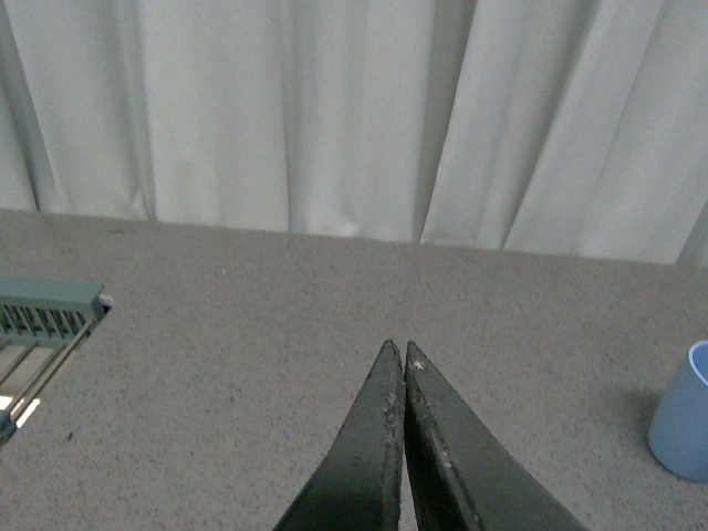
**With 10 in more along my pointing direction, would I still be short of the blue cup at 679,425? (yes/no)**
No

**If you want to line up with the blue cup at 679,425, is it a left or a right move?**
Right

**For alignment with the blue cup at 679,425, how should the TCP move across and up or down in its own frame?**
Right 10.2 in, down 8.6 in

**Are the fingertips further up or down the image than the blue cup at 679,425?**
Up

